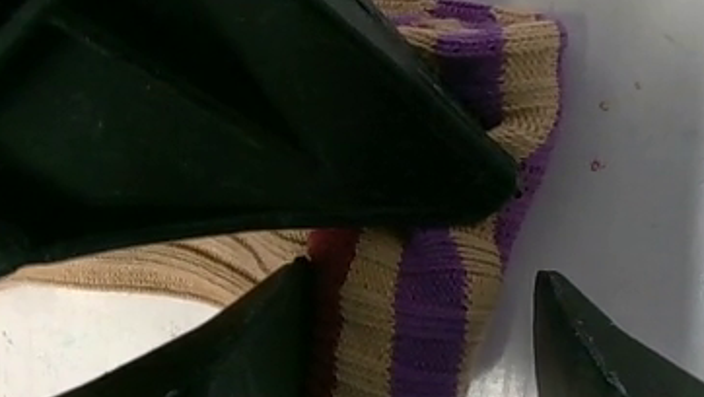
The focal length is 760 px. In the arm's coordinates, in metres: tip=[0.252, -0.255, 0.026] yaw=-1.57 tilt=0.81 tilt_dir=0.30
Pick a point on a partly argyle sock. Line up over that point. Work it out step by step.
Partly argyle sock: pixel (407, 296)
Spot straight below the gripper: (424, 286)
Offset right in the picture ≈ 0.001 m
Offset up in the picture ≈ 0.000 m
Picture right, in the arm's axes = (cos(yaw), sin(yaw)) = (cos(-1.57), sin(-1.57)) = (0.001, -1.000)
Picture up, in the arm's axes = (-sin(yaw), cos(yaw)) = (1.000, 0.001)
Move = offset right × picture right + offset up × picture up = 0.001 × (0.001, -1.000) + 0.000 × (1.000, 0.001) = (0.000, -0.001) m
Target = tip + move = (0.252, -0.255) + (0.000, -0.001) = (0.252, -0.256) m
Length of the move = √(0.000² + (-0.001)²) = 0.001 m
Lined up to begin with (within 0.02 m)? 0.001 < 0.02, so yes
